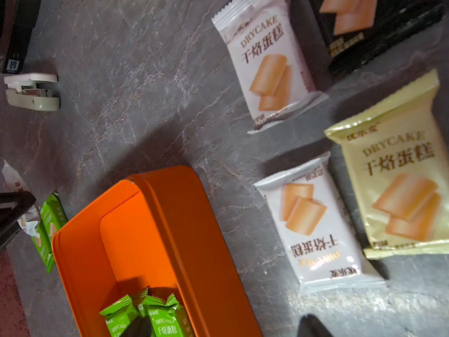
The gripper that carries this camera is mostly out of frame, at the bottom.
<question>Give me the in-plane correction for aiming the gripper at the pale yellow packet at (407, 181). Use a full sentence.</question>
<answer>The lateral and vertical move bringing the gripper in line with the pale yellow packet at (407, 181) is 3.7 inches to the right and 1.1 inches up.</answer>
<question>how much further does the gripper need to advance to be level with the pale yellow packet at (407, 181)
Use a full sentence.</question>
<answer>Counting only the direction the gripper points, the pale yellow packet at (407, 181) is ahead of the jaw tips by 2.3 inches.</answer>
